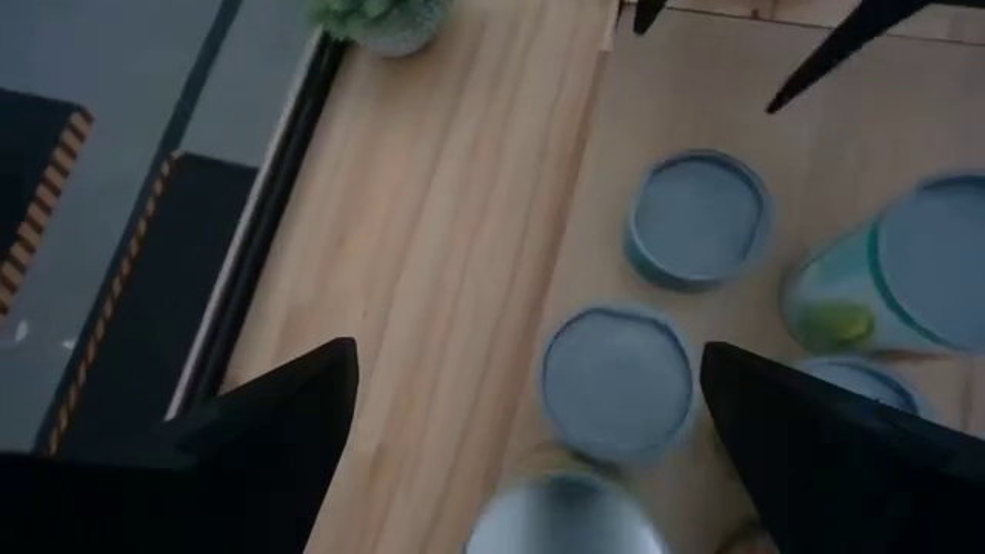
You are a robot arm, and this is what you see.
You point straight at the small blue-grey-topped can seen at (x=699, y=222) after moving 0.085 m to the right and 0.002 m up.
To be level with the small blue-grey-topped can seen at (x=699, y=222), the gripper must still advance 0.133 m.
